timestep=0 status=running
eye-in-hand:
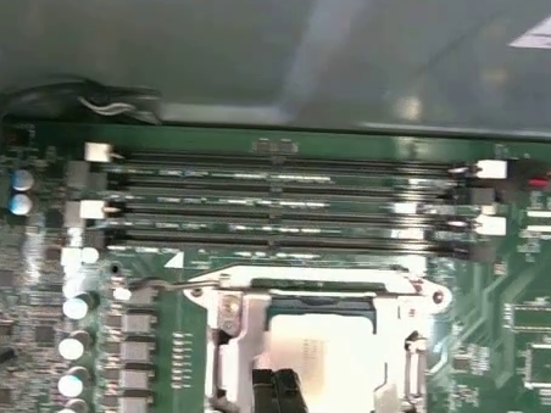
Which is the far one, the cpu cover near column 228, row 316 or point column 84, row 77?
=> cpu cover near column 228, row 316
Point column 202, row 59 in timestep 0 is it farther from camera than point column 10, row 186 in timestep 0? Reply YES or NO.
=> NO.
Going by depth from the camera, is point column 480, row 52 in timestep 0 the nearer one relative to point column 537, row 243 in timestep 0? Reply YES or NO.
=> YES.
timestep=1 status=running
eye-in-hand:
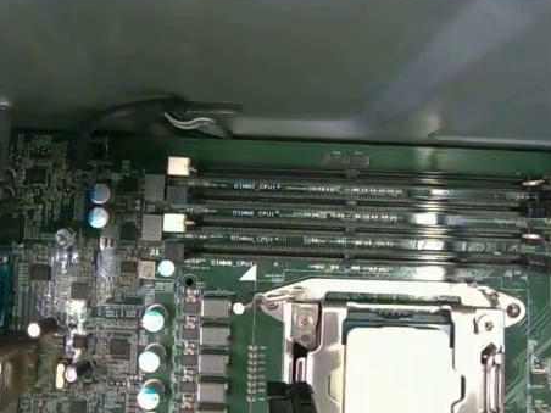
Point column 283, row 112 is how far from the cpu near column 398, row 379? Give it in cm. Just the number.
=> 10.7
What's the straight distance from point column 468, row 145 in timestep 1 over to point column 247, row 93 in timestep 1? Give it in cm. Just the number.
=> 10.0
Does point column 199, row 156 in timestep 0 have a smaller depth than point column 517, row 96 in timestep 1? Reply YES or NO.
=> NO.
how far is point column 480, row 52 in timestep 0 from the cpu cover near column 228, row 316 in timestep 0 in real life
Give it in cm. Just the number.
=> 12.5
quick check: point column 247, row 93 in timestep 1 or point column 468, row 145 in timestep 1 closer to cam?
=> point column 247, row 93 in timestep 1
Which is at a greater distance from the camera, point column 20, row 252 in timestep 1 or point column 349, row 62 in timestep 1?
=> point column 20, row 252 in timestep 1
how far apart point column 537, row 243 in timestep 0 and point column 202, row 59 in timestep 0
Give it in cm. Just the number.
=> 15.5
